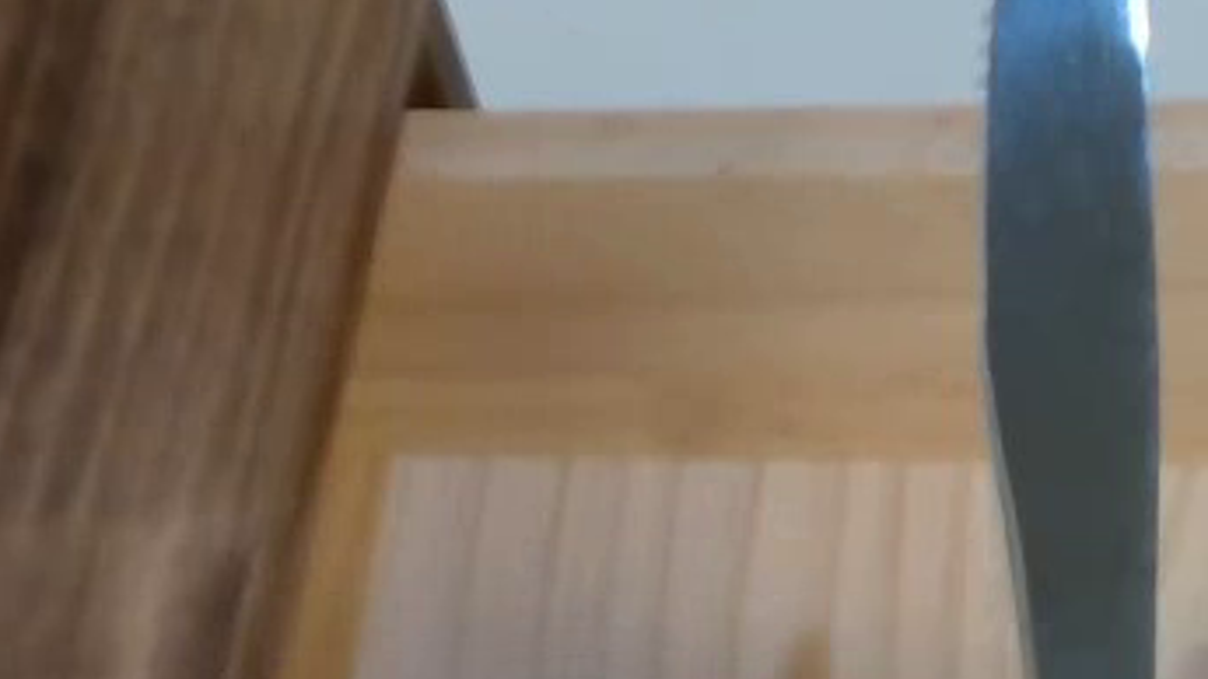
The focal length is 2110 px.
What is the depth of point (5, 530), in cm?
31.1
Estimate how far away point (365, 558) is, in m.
0.434
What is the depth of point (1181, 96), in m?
0.510
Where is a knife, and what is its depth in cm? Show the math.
Position in the image: (1073, 365)
Endpoints: (985, 329), (1153, 329)
Size in the image = 1153 - 985 = 168 px
True size ≈ 1.3 cm
Distance = focal length × true size / size in the image = 2110 × 1.3 / 168 = 16.3 cm
